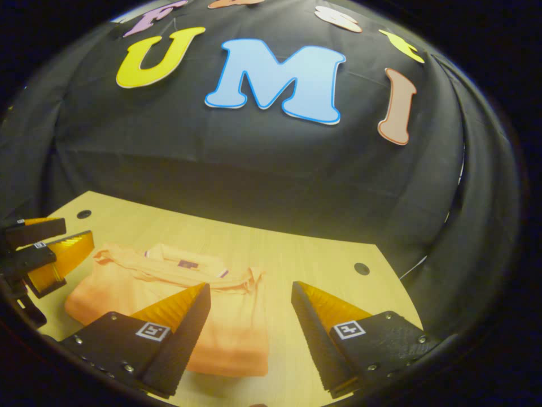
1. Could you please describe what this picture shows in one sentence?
A wrist-camera view shows gripper fingers over an orange garment lying on a light wooden table, with a black curtain behind it decorated with large colourful letters.
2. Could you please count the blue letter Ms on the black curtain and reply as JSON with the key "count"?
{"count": 1}
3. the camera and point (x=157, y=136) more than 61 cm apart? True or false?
false
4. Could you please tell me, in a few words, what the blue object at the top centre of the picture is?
A large letter M
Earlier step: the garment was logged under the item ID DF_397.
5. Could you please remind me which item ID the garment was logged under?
The garment was logged under the item ID DF_397.
